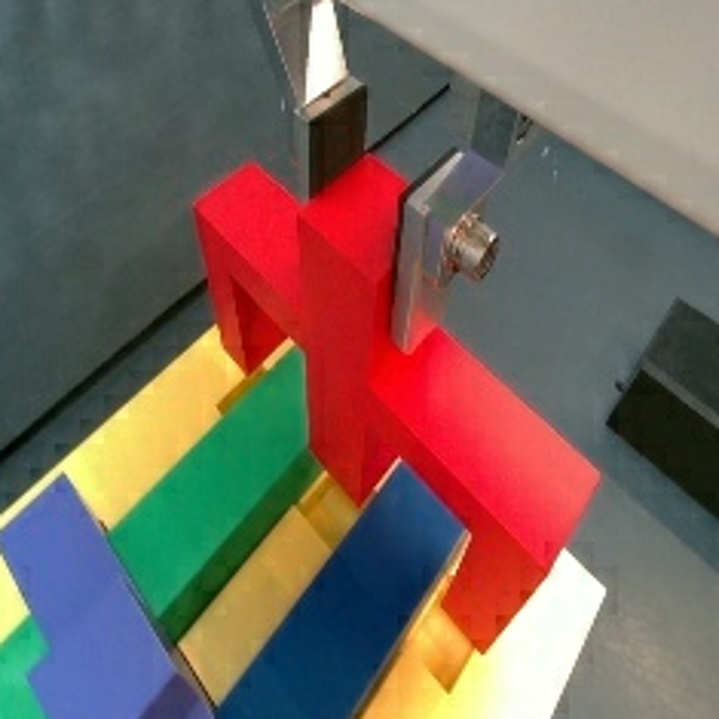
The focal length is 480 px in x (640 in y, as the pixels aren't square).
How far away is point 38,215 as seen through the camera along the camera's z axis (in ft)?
0.985

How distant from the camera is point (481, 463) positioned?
13.7cm

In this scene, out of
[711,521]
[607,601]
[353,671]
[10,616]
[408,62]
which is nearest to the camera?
[353,671]

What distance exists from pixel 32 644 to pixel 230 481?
0.086 meters

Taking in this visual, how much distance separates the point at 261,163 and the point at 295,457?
242mm

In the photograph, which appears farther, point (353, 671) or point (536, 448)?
point (353, 671)

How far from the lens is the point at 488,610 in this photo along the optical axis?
15.6cm

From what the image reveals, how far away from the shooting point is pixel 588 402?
1.147 ft

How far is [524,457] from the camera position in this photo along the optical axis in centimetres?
13.9

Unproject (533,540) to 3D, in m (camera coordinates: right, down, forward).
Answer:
(0.046, 0.036, 0.127)

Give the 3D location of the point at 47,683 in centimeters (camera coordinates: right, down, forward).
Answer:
(-8.7, 6.8, 12.7)

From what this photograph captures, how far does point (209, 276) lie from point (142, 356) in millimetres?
166

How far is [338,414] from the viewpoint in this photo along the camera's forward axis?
173mm

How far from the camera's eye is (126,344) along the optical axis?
13.60 inches

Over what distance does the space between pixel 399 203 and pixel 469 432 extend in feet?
0.185

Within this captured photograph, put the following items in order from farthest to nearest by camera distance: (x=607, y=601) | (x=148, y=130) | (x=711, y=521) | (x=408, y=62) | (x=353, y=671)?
(x=408, y=62)
(x=148, y=130)
(x=711, y=521)
(x=607, y=601)
(x=353, y=671)

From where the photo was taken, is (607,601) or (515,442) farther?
(607,601)

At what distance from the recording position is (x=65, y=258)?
0.310 m

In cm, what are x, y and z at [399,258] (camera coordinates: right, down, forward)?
(1.0, -1.9, 12.2)

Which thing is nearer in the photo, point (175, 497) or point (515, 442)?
point (515, 442)

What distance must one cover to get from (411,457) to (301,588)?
9.9 cm

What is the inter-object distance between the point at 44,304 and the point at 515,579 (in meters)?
0.310

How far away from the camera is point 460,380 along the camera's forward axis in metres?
0.151
